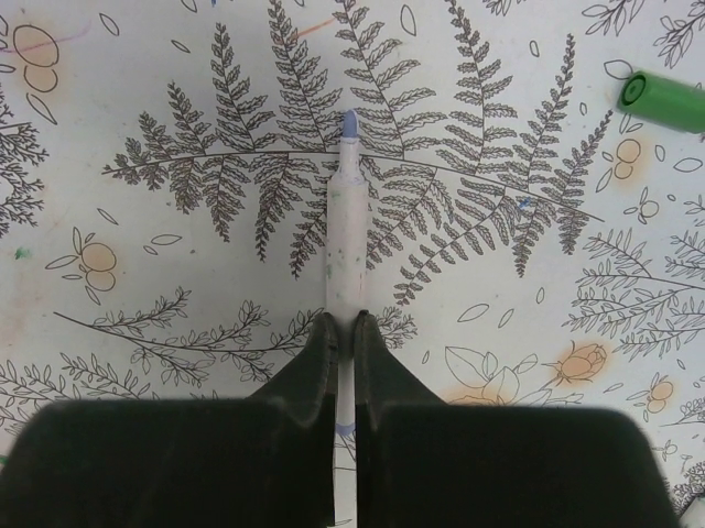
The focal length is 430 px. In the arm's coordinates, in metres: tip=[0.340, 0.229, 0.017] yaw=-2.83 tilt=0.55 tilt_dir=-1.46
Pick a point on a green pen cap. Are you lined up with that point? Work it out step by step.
Green pen cap: pixel (670, 102)
Spot straight below the gripper: (347, 318)
Error right in the image ~ 0.099 m
Error up in the image ~ 0.072 m
Image right, in the arm's axes = (cos(yaw), sin(yaw)) = (cos(-2.83), sin(-2.83)) = (-0.952, -0.307)
Image up, in the arm's axes = (-sin(yaw), cos(yaw)) = (0.307, -0.952)
Move = error right * image right + error up * image up = 0.099 * (-0.952, -0.307) + 0.072 * (0.307, -0.952) = (-0.072, -0.099) m
New position = tip + move = (0.340, 0.229) + (-0.072, -0.099) = (0.268, 0.130) m
Length of the move = sqrt((-0.072)**2 + (-0.099)**2) = 0.122 m
Lined up (within 0.02 m)? 0.122 >= 0.02, so no
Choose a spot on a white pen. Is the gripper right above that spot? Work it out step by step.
White pen: pixel (345, 259)
Spot straight below the gripper: (347, 318)
Error right in the image ~ -0.001 m
Error up in the image ~ 0.024 m
Image right, in the arm's axes = (cos(yaw), sin(yaw)) = (cos(-2.83), sin(-2.83)) = (-0.952, -0.307)
Image up, in the arm's axes = (-sin(yaw), cos(yaw)) = (0.307, -0.952)
Move = error right * image right + error up * image up = -0.001 * (-0.952, -0.307) + 0.024 * (0.307, -0.952) = (0.008, -0.023) m
New position = tip + move = (0.340, 0.229) + (0.008, -0.023) = (0.348, 0.206) m
Length of the move = sqrt(0.008**2 + (-0.023)**2) = 0.024 m
Lined up (within 0.02 m)? 0.024 >= 0.02, so no
